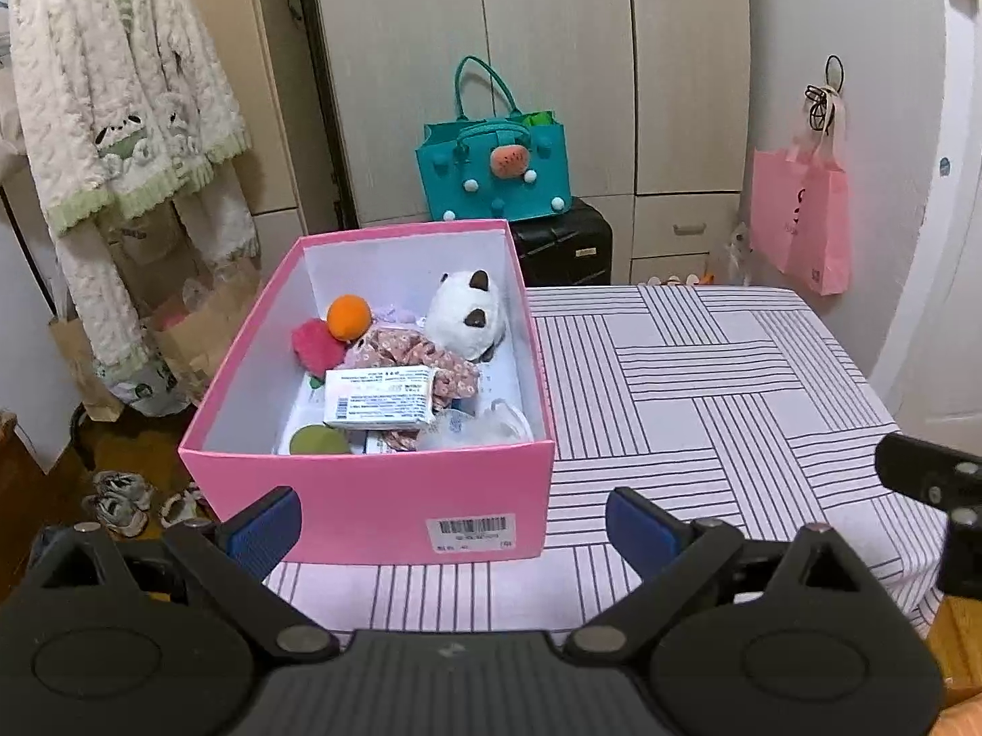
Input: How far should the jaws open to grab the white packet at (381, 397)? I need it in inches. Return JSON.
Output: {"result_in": 1.8}
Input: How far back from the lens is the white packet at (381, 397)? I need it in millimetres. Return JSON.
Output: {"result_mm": 349}
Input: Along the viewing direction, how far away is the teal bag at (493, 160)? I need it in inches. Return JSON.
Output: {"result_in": 35.4}
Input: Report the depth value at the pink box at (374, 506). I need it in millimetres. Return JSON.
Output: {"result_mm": 266}
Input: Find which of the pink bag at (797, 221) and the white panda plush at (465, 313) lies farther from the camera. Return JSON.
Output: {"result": "pink bag"}
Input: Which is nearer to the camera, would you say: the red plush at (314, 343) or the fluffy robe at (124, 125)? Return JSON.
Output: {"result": "red plush"}
